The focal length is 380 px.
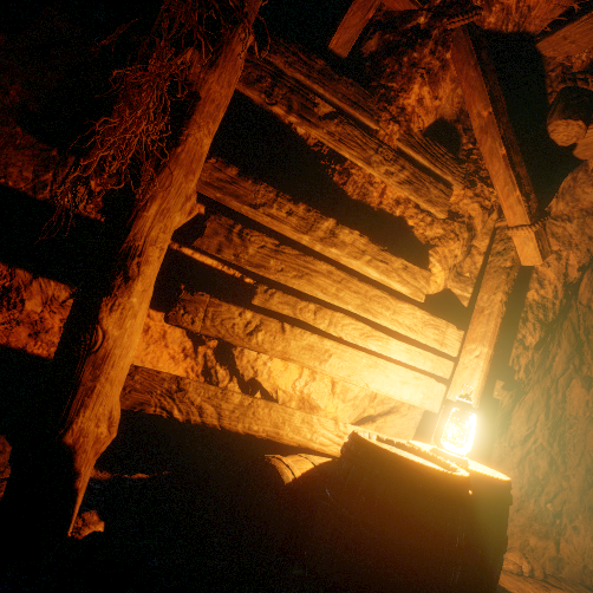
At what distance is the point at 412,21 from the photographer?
2.74 metres

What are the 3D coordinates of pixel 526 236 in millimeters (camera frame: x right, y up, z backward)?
(1754, 448, -3017)

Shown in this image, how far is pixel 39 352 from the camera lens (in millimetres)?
2261

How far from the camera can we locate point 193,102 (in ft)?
6.30

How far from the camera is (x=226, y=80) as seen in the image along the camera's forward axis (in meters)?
2.05

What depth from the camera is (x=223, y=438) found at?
9.49 ft

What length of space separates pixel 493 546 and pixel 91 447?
2152 millimetres

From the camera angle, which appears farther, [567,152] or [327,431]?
[567,152]

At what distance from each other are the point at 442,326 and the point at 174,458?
239 centimetres

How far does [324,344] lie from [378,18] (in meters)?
2.34

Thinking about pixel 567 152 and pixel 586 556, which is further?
pixel 586 556

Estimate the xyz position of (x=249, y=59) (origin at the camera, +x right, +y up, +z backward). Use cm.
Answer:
(-30, 147, -242)

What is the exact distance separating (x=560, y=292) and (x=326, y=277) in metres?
2.83

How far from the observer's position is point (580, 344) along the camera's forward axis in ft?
15.0

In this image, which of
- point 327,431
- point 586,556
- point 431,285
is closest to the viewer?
point 327,431

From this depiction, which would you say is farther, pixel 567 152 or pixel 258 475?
pixel 567 152

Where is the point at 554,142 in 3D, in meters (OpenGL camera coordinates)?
(2.02, 1.20, -3.14)

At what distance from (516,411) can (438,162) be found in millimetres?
2931

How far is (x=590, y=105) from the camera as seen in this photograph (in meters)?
2.98

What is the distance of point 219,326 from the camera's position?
2320 millimetres

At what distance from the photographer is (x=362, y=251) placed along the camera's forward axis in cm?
279

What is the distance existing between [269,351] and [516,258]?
85.2 inches

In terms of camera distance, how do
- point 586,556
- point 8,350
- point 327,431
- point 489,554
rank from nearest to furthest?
point 489,554 < point 8,350 < point 327,431 < point 586,556
